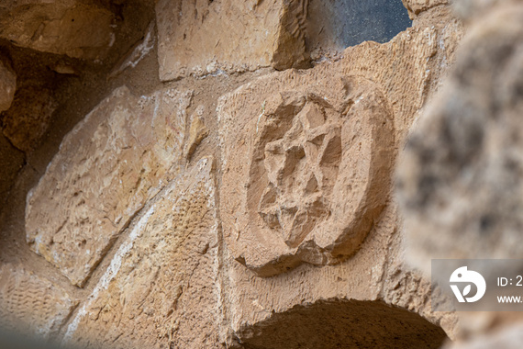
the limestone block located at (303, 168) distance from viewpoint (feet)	4.9
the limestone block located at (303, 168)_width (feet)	1.0
